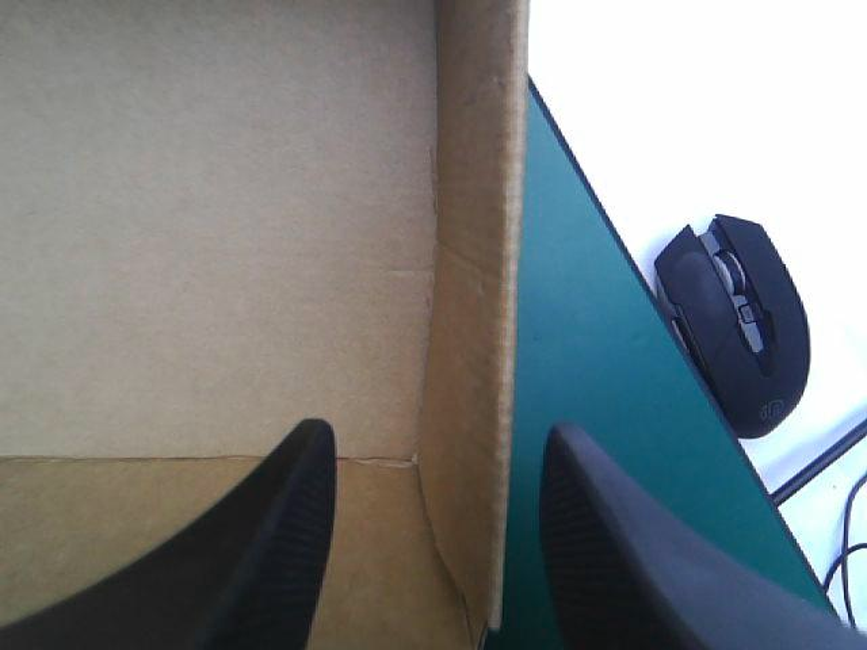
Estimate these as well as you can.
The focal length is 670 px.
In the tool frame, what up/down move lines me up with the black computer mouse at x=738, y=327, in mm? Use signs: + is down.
+42
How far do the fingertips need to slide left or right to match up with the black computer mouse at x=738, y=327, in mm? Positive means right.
+129
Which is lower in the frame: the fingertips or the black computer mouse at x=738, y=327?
the fingertips
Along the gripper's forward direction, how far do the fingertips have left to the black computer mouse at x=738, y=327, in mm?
161
